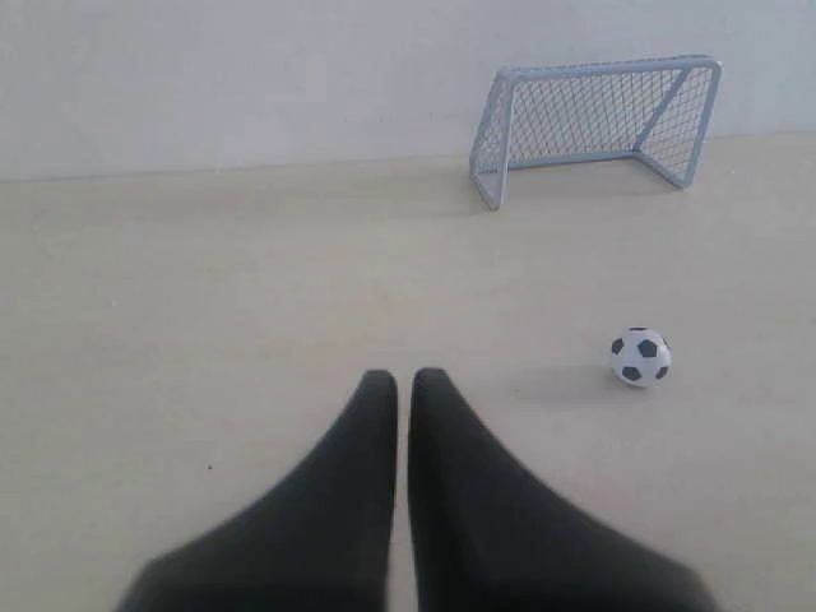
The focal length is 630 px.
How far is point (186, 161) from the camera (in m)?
0.647
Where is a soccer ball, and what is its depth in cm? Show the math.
Position in the image: (639, 357)
Edges: (641, 328), (641, 386)
Apparent span = 386 - 328 = 58 px
Real span ≈ 3.5 cm
Depth = focal length · real span / apparent span = 630 · 3.5 / 58 = 38.0 cm
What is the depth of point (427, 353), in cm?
41.2
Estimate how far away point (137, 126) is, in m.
0.621
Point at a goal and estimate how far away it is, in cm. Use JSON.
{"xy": [596, 120], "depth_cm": 65.4}
